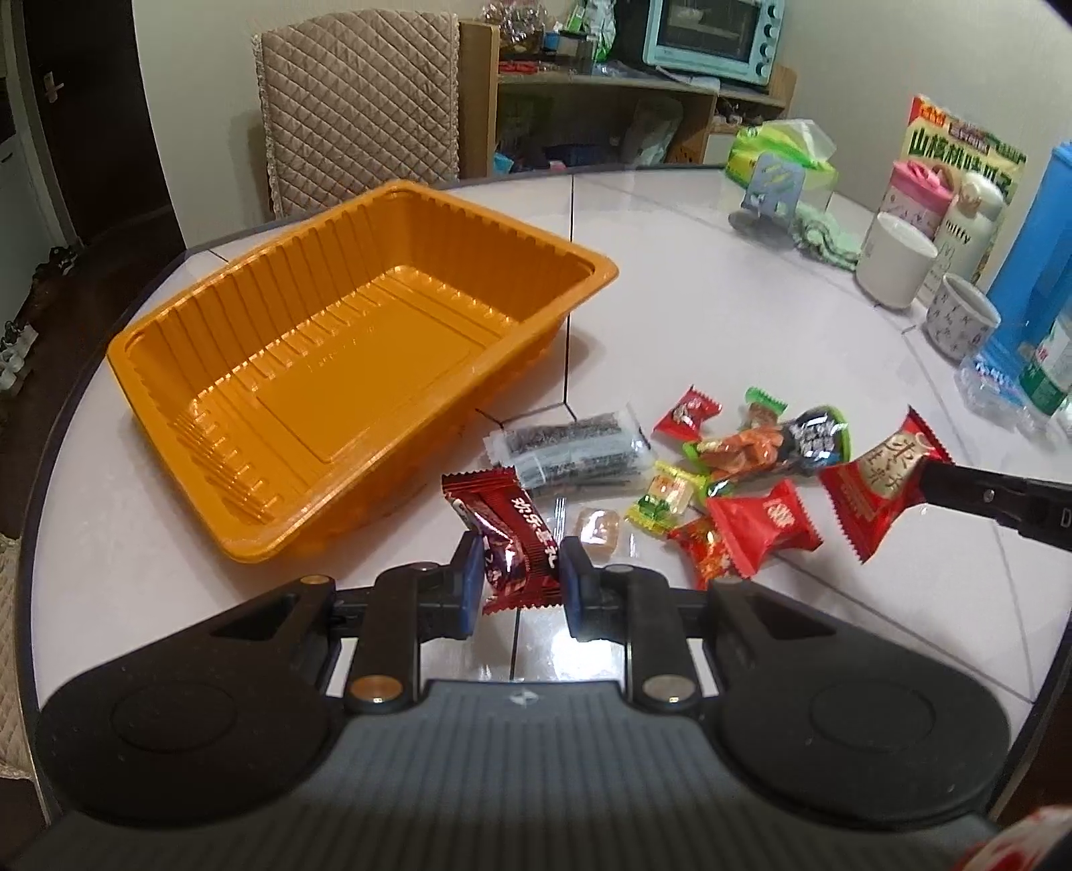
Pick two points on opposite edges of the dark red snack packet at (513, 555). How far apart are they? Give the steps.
Actual size ≈ 4.8 cm
Edge pixels: (483, 469), (531, 608)
Size in pixels = √((531 − 483)² + (608 − 469)²) = 147 px
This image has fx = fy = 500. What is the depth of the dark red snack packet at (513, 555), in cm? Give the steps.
Distance from the camera = focal length × actual size ÷ size in pixels = 500 × 4.8 ÷ 147 = 16.3 cm
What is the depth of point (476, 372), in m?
0.235
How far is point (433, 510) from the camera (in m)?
0.262
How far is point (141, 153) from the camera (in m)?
1.731
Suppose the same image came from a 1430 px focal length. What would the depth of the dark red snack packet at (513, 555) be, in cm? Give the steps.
Distance from the camera = focal length × actual size ÷ size in pixels = 1430 × 4.8 ÷ 147 = 46.7 cm
